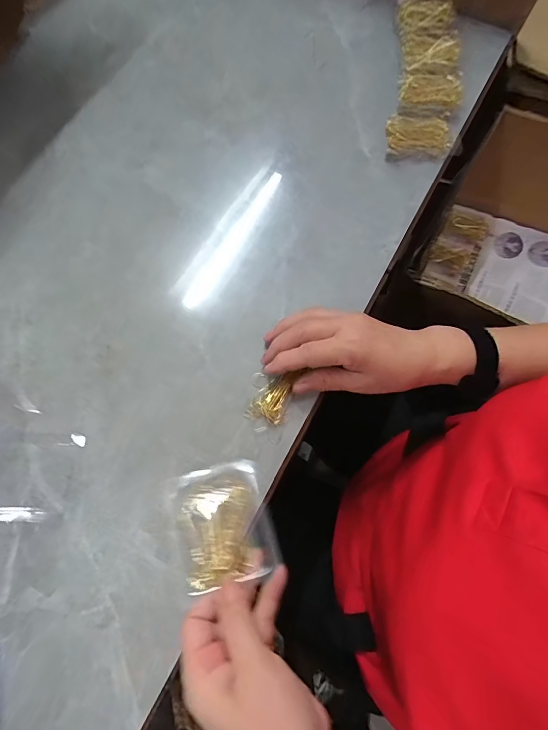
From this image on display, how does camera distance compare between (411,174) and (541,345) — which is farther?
(411,174)

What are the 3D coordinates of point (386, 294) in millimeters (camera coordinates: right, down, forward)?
(147, -92, 501)

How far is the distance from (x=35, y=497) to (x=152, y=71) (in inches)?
20.97

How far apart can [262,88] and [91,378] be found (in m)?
0.415

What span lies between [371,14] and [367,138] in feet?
0.733

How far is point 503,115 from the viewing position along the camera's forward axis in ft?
1.887

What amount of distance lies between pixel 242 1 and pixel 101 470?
2.166 ft

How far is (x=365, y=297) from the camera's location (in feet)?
1.282

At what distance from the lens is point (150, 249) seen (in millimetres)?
403

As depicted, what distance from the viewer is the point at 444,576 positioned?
0.226m

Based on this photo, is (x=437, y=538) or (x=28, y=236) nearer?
(x=437, y=538)

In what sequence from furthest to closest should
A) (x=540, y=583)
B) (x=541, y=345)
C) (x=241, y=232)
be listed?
1. (x=241, y=232)
2. (x=541, y=345)
3. (x=540, y=583)

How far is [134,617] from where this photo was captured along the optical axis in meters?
0.296

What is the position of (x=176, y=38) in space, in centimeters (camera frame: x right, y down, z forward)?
(-13.2, -44.5, 51.7)

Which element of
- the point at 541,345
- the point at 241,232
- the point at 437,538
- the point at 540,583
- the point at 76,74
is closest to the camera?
the point at 540,583

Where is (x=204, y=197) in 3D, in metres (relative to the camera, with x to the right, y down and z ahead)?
(-0.079, -0.189, 0.430)

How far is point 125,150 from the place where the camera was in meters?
0.452

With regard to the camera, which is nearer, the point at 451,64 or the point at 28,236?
the point at 28,236

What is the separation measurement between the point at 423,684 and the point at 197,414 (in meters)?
0.243

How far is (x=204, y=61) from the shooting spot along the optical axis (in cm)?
50.2

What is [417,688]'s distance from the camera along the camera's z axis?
0.199m

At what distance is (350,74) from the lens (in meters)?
0.486

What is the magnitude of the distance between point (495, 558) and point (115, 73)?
65.8cm
